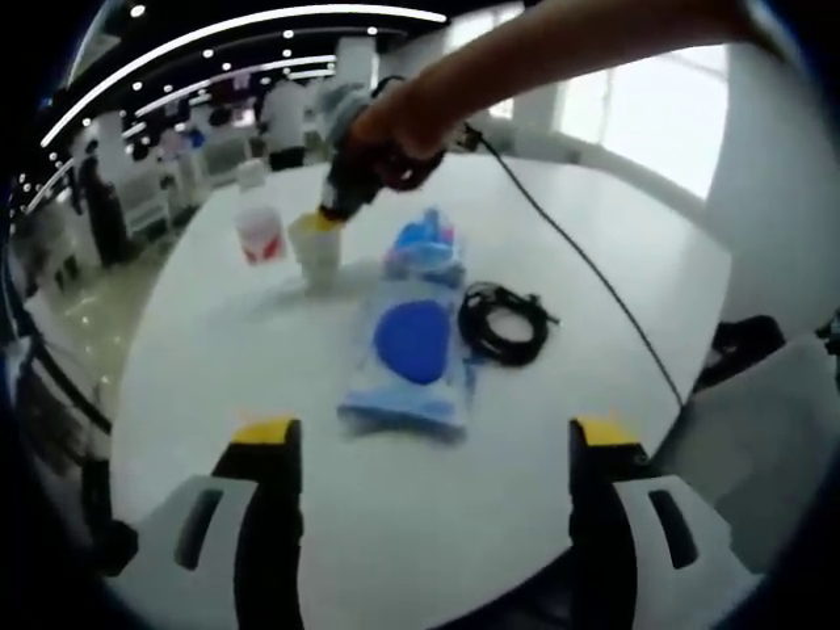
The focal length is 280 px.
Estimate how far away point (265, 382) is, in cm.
23.3
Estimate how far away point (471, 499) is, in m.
0.17
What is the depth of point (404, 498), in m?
0.17
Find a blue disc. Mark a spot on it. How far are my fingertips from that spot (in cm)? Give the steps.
Where the fingertips would meet: at (425, 417), depth ≈ 12.4 cm
Blue disc: at (412, 331), depth ≈ 28.6 cm
Ahead = object depth − fingertip depth = 28.6 − 12.4 = 16.2 cm
Right of the fingertips ≈ -1.7 cm
Down from the fingertips ≈ -2.8 cm
Total distance = √(ahead² + right² + down²) = √(16.2² + (-1.7)² + (-2.8)²) = 16.5 cm
